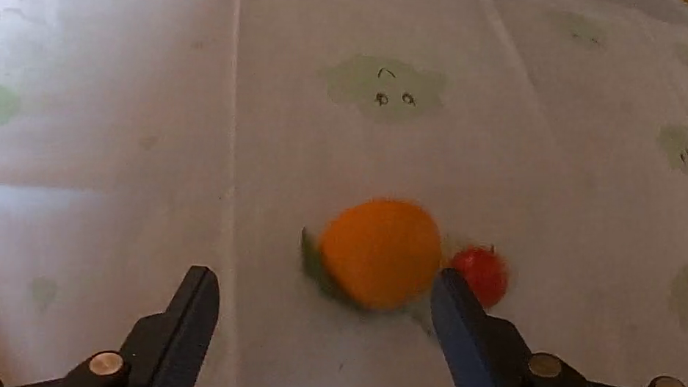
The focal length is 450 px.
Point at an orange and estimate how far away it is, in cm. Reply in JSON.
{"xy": [382, 248], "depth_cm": 13.9}
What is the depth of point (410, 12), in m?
0.26
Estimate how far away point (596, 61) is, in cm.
28.1
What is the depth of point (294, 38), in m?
0.22
